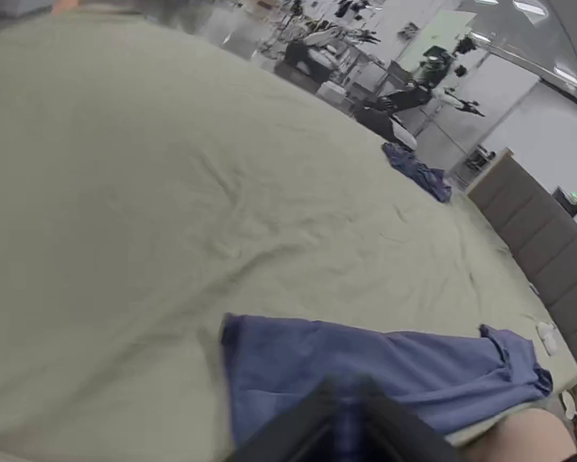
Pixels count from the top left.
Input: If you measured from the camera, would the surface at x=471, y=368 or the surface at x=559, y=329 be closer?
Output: the surface at x=471, y=368
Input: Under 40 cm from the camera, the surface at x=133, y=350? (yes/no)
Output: yes
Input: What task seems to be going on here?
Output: A robot or hand-held gripper seems to be handling or folding a piece of cloth.
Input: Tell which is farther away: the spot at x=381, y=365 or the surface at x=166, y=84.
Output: the surface at x=166, y=84
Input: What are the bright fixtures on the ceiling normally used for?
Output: Lighting the room
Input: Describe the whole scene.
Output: A blue cloth lies on a broad, wrinkled, pale greenish-beige covered surface, with a blurry dark gripper at the bottom edge. Another dark blue cloth lies farther off, near a padded panel along the right side. In the background are black robotic arms and other equipment in a bright indoor room.
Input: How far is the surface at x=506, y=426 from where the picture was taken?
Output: roughly 27.7 cm
